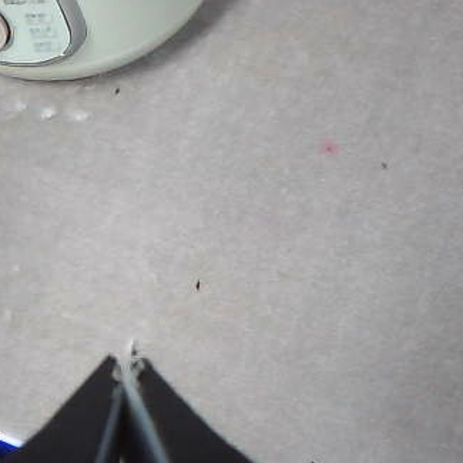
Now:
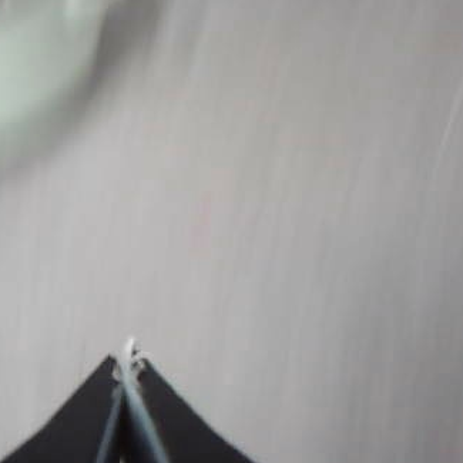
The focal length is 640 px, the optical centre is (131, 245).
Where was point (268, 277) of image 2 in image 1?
[399, 206]
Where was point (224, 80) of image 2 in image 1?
out of view
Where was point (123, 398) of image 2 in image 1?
on the gripper
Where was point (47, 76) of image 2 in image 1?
out of view
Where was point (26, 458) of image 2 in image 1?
on the gripper
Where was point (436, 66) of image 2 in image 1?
out of view
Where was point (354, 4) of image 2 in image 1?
out of view
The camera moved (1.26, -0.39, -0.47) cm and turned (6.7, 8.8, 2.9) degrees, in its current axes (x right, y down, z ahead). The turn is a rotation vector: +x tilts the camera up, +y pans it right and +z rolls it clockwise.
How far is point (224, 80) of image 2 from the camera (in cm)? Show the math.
In image 1: out of view, so can't triangulate
Estimated depth ≈ 54.3 cm
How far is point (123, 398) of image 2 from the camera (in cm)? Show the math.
In image 1: it moves with the camera, so can't triangulate
Estimated depth ≈ 11.2 cm
